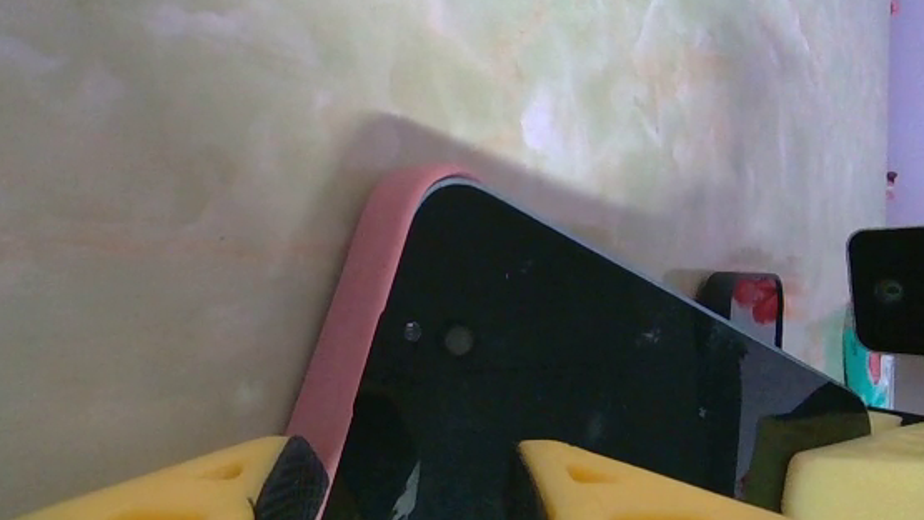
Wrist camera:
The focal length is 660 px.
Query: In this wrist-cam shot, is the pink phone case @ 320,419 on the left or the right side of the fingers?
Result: left
